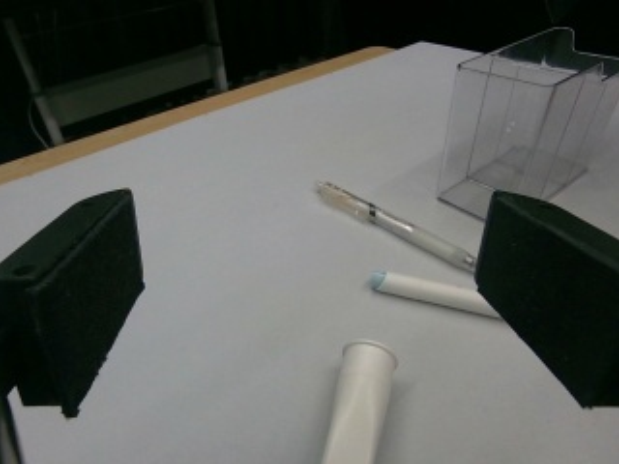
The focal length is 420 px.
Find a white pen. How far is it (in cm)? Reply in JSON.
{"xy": [337, 198], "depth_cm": 33.2}
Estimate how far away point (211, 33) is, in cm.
178.4
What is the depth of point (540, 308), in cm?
8.3
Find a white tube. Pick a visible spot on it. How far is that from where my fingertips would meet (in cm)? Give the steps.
Where the fingertips would meet: pixel (316, 239), depth ≈ 11.2 cm
White tube: pixel (370, 362), depth ≈ 19.2 cm
Forward = object depth − fingertip depth = 19.2 − 11.2 = 8.0 cm
Right of the fingertips ≈ 3.2 cm
Down from the fingertips ≈ 5.8 cm
Total distance = √(forward² + right² + down²) = √(8.0² + 3.2² + 5.8²) = 10.4 cm
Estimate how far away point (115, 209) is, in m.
0.087
